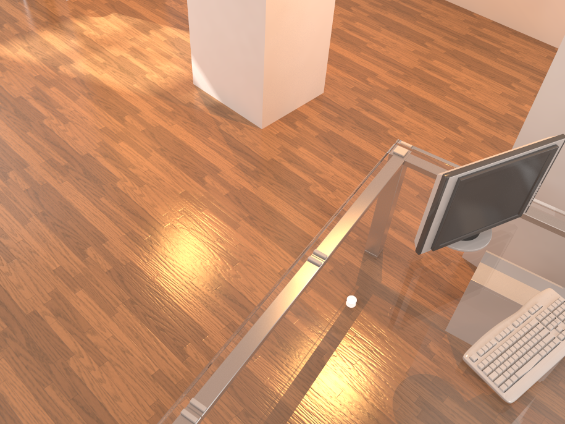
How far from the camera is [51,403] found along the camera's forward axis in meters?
2.31

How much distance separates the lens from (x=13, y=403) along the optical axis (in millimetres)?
2302

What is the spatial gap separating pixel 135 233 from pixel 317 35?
1714 mm

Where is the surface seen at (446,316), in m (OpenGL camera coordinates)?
(0.55, -0.35, -1.81)

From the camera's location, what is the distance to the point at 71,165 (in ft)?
10.8

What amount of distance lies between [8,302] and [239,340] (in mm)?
1484

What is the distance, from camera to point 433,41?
4.58 m

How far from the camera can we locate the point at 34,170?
3255mm

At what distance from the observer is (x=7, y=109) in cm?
364

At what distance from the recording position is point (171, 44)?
431 cm

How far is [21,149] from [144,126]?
0.74m

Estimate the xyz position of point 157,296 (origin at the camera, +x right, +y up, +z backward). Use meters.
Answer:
(-0.61, -0.42, -2.70)

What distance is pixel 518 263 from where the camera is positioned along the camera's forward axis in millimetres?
1989

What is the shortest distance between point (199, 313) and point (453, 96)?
2555 mm

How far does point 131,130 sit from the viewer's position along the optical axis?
356 centimetres

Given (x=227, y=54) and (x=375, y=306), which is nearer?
(x=375, y=306)

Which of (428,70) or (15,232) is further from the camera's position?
(428,70)

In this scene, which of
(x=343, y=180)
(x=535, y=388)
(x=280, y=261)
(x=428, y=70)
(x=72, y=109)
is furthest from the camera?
(x=428, y=70)

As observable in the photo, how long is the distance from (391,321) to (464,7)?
4.15 meters

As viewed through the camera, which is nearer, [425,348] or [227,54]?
[425,348]

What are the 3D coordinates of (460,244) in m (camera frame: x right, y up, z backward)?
(0.66, -0.12, -2.02)

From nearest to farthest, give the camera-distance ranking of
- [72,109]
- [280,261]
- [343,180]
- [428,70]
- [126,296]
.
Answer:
[126,296], [280,261], [343,180], [72,109], [428,70]

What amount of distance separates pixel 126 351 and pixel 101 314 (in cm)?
25
